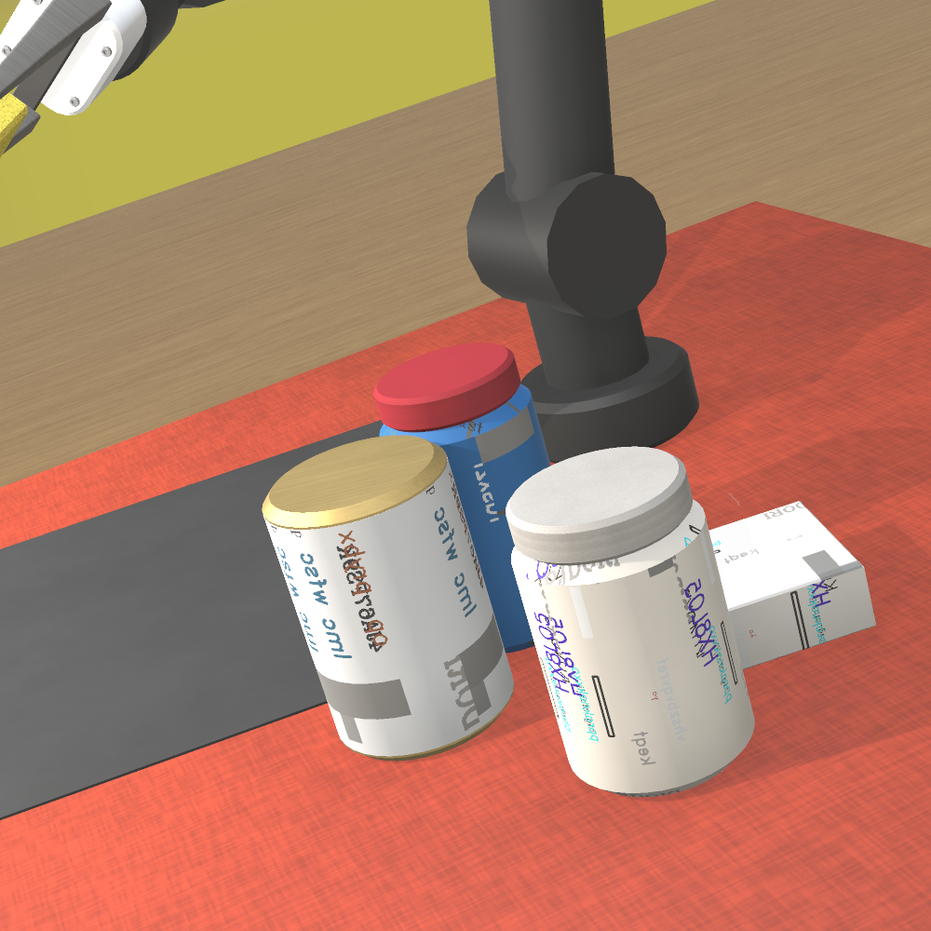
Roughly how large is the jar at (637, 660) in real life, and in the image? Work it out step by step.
Actual size ≈ 12.2 cm
Opposite edges: (586, 454), (671, 793)
Size in pixels = √((671 − 586)² + (793 − 454)²) = 349 px
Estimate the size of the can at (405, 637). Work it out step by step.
Actual size ≈ 12.7 cm
Opposite edges: (341, 445), (443, 752)
Size in pixels = √((443 − 341)² + (752 − 445)²) = 324 px
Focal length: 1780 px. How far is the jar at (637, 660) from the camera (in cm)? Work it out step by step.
Depth = focal length × actual size / size in pixels = 1780 × 12.2 / 349 = 62.2 cm
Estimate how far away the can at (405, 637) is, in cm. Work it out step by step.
Depth = focal length × actual size / size in pixels = 1780 × 12.7 / 324 = 69.8 cm
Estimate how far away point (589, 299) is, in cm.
87.6
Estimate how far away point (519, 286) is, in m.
0.899
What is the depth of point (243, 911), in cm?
62.9
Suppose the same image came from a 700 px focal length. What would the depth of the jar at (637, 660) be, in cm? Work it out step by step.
Depth = focal length × actual size / size in pixels = 700 × 12.2 / 349 = 24.5 cm
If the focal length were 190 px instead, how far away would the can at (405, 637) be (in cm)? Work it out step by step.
Depth = focal length × actual size / size in pixels = 190 × 12.7 / 324 = 7.4 cm
